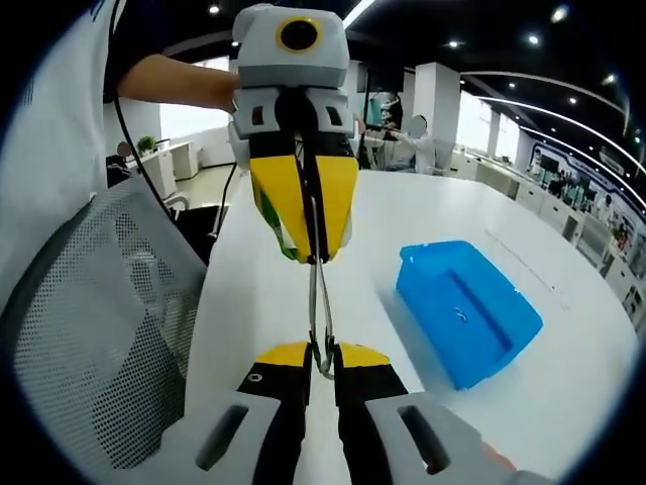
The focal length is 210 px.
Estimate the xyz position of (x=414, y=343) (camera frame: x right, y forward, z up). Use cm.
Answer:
(9.0, 18.5, -9.5)

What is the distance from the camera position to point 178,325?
19.2cm

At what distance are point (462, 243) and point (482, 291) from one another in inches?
2.86

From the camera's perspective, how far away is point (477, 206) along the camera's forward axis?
0.548 metres

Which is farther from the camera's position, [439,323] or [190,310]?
[190,310]

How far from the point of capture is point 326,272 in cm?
27.1

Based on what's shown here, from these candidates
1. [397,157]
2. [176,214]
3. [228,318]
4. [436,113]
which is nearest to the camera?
[228,318]

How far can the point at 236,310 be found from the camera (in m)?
0.209

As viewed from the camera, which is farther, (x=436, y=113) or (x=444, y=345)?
(x=436, y=113)

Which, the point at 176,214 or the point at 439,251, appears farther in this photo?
the point at 176,214

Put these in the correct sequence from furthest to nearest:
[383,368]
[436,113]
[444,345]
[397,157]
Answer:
1. [436,113]
2. [397,157]
3. [444,345]
4. [383,368]

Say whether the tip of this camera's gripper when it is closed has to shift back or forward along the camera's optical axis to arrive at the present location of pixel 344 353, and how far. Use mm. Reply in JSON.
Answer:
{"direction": "back", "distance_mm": 33}

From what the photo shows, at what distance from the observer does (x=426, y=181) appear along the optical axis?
0.716 meters

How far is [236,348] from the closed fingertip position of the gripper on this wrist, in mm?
103

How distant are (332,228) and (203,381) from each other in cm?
17.2

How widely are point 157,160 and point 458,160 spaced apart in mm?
4549

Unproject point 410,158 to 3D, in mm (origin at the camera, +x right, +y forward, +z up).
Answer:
(923, 2035, 966)

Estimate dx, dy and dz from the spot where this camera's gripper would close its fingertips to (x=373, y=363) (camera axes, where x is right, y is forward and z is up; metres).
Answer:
(0.018, -0.042, 0.010)

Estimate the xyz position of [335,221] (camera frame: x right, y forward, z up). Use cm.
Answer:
(0.5, 9.0, 1.1)

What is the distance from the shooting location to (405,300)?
0.231 metres

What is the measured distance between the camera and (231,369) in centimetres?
15.3

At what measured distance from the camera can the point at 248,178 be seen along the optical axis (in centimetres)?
61.6

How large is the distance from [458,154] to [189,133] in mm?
4968

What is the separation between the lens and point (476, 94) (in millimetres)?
3185

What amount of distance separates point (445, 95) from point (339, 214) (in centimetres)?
467.1

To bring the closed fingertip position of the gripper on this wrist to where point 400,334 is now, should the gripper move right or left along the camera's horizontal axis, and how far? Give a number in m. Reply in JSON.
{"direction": "right", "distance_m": 0.072}

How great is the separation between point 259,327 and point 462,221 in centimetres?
48.3
